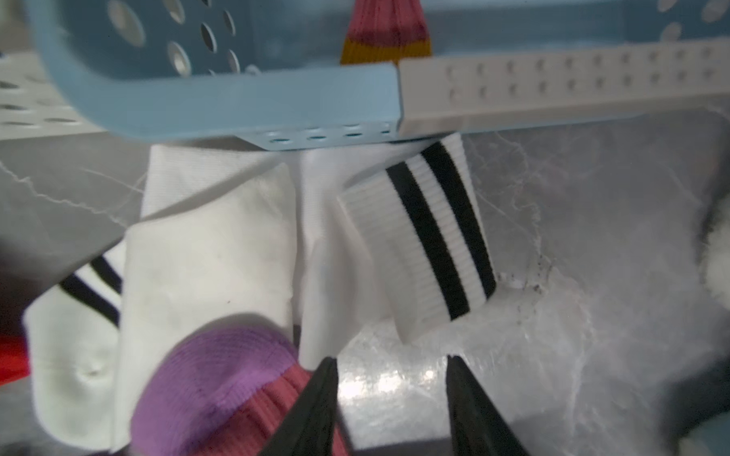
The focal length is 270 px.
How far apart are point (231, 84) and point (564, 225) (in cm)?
16.0

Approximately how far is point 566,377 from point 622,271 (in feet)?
0.206

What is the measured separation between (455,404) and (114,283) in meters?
0.152

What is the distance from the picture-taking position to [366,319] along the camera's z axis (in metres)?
0.136

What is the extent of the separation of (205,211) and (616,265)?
20.5 centimetres

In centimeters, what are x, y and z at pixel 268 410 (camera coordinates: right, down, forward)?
(-4.3, 7.7, 13.0)

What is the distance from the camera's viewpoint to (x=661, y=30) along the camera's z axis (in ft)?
0.381

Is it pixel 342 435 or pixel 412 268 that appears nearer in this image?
pixel 412 268

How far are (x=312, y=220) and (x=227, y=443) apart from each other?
0.313 ft

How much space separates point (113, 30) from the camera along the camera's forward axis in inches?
2.38

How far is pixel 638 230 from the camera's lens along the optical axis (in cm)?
13.9

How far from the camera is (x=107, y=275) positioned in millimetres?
132

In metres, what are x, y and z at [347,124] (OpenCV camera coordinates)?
(-0.003, -0.019, 0.054)

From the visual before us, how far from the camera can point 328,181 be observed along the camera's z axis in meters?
0.131

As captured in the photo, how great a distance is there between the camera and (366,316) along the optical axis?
0.135m

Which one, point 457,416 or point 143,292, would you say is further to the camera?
point 143,292

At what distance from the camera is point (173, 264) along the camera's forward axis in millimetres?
115

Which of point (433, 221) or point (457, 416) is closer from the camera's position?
point (457, 416)

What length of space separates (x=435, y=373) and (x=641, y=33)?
0.194 metres

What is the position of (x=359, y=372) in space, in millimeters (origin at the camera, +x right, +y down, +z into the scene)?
(-2, 68, 141)

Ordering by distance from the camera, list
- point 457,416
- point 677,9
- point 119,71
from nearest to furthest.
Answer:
point 119,71 < point 457,416 < point 677,9

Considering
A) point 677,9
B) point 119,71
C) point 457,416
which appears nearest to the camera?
point 119,71

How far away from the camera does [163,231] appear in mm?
112
